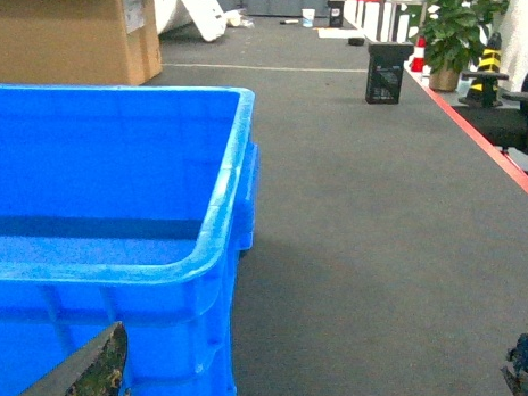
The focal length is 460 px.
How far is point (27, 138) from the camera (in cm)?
50.1
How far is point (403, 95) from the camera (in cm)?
115.2
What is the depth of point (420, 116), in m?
1.009
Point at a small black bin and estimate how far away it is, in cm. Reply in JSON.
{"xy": [388, 71], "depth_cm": 103.5}
